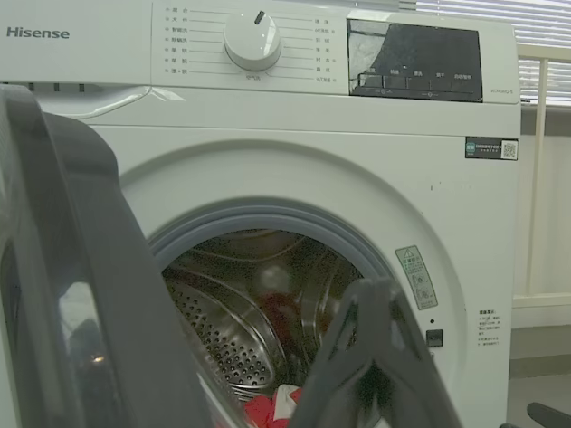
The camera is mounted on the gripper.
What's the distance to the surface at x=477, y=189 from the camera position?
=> 46.4 cm
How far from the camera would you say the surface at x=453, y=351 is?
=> 49.3 cm
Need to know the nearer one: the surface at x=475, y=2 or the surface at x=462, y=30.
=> the surface at x=462, y=30
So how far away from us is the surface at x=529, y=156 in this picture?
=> 138.7 cm
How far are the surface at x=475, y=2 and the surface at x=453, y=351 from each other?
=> 130.3 cm
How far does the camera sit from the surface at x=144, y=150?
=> 46.9 cm
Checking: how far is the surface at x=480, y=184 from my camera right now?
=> 46.3 cm
